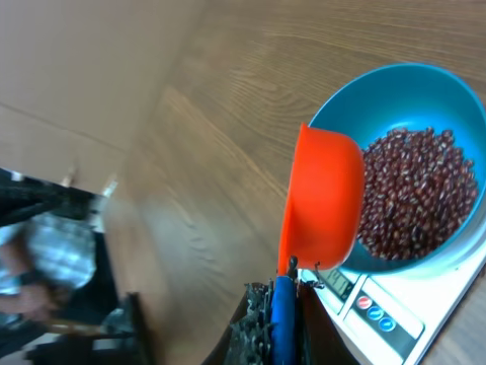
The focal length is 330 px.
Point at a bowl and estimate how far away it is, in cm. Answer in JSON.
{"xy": [410, 95], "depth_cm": 28.4}
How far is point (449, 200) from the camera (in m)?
0.255
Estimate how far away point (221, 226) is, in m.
0.533
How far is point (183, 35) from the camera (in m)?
0.870
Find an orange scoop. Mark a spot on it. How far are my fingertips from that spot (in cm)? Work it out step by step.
Where the fingertips would meet: at (291, 301), depth ≈ 9.5 cm
Orange scoop: at (327, 175), depth ≈ 12.2 cm
Forward = object depth - fingertip depth = 12.2 - 9.5 = 2.7 cm
Right of the fingertips ≈ 1.3 cm
Down from the fingertips ≈ -3.7 cm
Distance = sqrt(forward^2 + right^2 + down^2) = sqrt(2.7^2 + 1.3^2 + (-3.7)^2) = 4.8 cm
